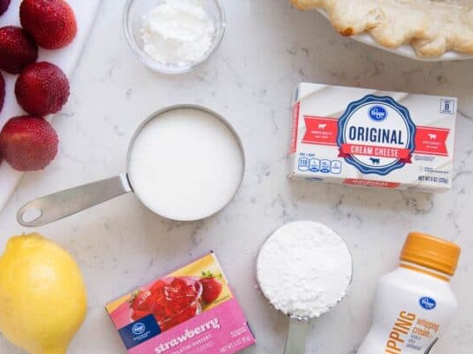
Distance from camera to the whipping cream bottle near (404, 337): does it exceed 40 in?
[A] Yes [B] No
B

Distance from camera to the metal measuring cup near (110, 185): does it exceed 46 in?
[A] Yes [B] No
B

Distance from camera to the strawberry gelatin box near (180, 323): does it exceed 50 in?
[A] Yes [B] No
B

Distance from camera to the kroger cream cheese box near (372, 137): does it exceed 50 in?
[A] Yes [B] No
B

Distance from camera to the lemon near (37, 298): does it exceed 50 in?
[A] Yes [B] No
B

Distance from camera to point (430, 85): does it exceed 10 in?
[A] No [B] Yes
B

From where this photo was taken, how far away is point (196, 59)?
[A] 25.8 in [B] 14.1 in
A

distance camera point (261, 89)
[A] 26.6 in [B] 41.5 in
A

